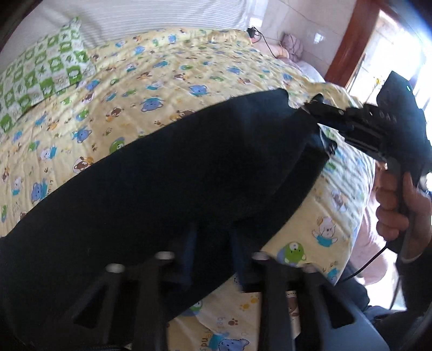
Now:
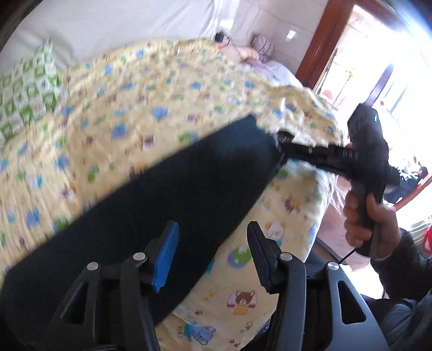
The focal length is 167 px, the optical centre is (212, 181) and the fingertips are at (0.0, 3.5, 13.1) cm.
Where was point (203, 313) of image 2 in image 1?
[239, 323]
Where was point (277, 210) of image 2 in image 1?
[328, 204]
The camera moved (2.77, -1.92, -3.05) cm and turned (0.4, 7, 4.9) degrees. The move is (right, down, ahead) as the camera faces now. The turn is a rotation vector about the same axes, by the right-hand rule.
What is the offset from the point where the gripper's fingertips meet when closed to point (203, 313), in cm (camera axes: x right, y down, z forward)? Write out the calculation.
In image 1: (239, 323)
Lens distortion: too large to triangulate
Depth by eye ≈ 12.6 cm
Right of the camera ≈ -0.9 cm
Down from the camera ≈ 12.9 cm
From the fingertips = (right, down, depth) - fingertips = (-0.9, 12.9, 12.6) - (0.0, 3.5, 13.1) = (-0.9, 9.4, -0.5) cm
Between the fingers? no
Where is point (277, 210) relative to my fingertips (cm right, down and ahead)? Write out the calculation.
In image 1: (328, 204)
Lens distortion: too large to triangulate
Depth by eye ≈ 19.1 cm
Right of the camera ≈ 7.9 cm
Down from the camera ≈ 3.5 cm
From the fingertips = (right, down, depth) - fingertips = (7.9, 3.5, 19.1) - (0.0, 3.5, 13.1) = (7.9, 0.0, 6.0) cm
Between the fingers? no
